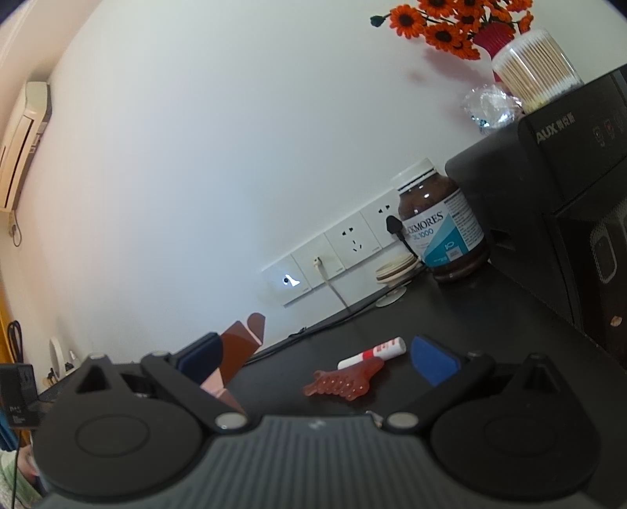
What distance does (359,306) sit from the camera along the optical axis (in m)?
0.55

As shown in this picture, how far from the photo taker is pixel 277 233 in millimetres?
619

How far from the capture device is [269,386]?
417 mm

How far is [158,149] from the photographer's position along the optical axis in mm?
659

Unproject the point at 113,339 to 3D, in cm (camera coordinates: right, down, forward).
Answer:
(-75.0, 27.0, 86.7)

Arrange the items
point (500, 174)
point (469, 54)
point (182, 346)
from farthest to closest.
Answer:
1. point (182, 346)
2. point (469, 54)
3. point (500, 174)

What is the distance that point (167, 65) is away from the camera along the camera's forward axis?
598mm

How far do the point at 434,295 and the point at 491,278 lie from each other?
87 mm

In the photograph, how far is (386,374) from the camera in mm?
266

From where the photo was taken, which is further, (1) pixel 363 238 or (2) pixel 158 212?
(2) pixel 158 212

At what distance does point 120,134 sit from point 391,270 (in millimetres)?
871

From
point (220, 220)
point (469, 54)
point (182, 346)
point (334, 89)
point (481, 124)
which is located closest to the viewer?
point (481, 124)

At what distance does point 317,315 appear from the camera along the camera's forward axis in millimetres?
630

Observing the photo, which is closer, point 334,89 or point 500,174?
point 500,174

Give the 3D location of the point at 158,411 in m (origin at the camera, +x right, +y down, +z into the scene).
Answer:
(-0.035, 0.033, 0.053)

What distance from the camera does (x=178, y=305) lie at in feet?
2.42

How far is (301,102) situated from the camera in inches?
21.45

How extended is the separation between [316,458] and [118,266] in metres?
0.97

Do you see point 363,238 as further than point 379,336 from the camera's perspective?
Yes

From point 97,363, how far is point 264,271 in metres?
0.58

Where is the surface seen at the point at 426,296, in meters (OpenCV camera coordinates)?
(0.157, 0.042, 0.388)

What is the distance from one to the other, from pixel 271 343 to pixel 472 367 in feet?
2.11

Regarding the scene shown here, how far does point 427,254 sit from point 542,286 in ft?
0.54
